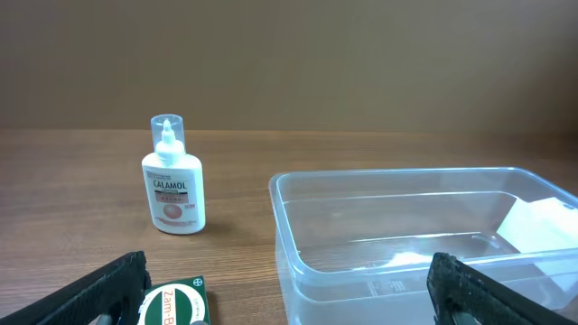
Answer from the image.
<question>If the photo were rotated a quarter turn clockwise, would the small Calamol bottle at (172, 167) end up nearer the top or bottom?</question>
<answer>top</answer>
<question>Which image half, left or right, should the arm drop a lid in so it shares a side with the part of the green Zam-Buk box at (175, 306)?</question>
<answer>left</answer>
